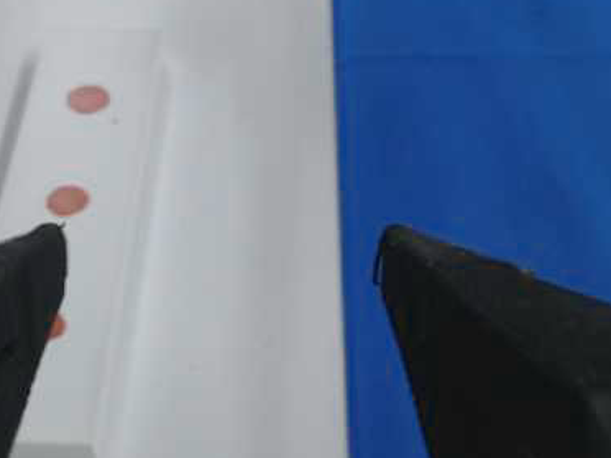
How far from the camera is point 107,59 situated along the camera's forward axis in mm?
484

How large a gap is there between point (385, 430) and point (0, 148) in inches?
8.46

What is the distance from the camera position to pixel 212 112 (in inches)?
19.25

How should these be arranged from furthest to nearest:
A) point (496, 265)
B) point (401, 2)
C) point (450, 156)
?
point (401, 2), point (450, 156), point (496, 265)

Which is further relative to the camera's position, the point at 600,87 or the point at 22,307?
the point at 600,87

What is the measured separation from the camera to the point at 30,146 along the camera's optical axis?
446 mm

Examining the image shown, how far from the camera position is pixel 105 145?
448mm

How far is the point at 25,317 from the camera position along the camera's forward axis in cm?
14.6

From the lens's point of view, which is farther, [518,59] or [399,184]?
[518,59]

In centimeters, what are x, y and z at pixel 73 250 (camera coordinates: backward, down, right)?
(-40.8, 0.9, -9.0)

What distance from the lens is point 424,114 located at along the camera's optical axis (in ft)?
1.642

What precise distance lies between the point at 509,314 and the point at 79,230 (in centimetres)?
31.5

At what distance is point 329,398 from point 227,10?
23.3cm

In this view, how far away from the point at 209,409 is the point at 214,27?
22.2 cm

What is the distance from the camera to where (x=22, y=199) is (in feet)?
1.397

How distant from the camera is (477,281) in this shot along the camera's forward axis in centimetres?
13.3

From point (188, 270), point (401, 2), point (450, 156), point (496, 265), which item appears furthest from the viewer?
point (401, 2)

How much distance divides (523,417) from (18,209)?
343 millimetres

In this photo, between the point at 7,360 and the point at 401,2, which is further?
the point at 401,2

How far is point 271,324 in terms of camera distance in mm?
411

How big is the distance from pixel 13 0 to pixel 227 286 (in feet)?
0.734

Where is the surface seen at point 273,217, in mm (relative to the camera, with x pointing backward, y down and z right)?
(-447, -5, -13)

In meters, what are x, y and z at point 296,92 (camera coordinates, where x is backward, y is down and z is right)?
(-0.499, -0.064, -0.004)
